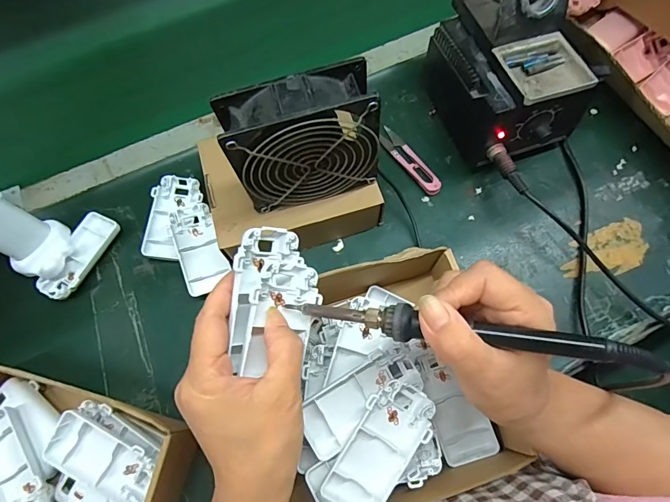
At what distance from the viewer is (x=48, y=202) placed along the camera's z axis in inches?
17.65

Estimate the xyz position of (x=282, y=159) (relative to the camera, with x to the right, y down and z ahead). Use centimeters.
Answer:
(-4.1, -7.2, 31.6)

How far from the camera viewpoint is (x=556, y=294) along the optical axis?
0.404 metres

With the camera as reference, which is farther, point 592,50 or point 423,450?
point 592,50

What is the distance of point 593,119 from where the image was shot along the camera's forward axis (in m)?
0.473

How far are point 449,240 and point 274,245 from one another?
219 mm

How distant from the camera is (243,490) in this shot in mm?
226

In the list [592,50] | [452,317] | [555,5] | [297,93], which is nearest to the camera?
[452,317]

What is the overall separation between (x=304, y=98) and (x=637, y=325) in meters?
0.376

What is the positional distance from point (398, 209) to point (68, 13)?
2.197 feet

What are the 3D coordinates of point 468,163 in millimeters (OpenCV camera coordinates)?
(150, -98, 455)

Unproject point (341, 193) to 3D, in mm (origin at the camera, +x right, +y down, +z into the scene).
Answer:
(6, -56, 389)

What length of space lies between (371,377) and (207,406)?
13.4cm

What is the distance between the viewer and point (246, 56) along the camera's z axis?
86.3cm

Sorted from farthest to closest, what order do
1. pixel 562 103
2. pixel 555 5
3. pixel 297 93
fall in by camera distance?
pixel 562 103 → pixel 555 5 → pixel 297 93

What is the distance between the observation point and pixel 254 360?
25.7 centimetres

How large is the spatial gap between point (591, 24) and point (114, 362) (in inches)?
27.55

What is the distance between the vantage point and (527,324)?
22.5cm

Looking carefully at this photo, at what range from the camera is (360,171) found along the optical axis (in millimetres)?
360

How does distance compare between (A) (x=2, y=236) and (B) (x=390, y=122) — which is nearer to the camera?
(A) (x=2, y=236)

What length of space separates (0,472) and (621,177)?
2.173 ft

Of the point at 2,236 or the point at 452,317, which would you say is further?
the point at 2,236

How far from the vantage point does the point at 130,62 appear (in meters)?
0.781
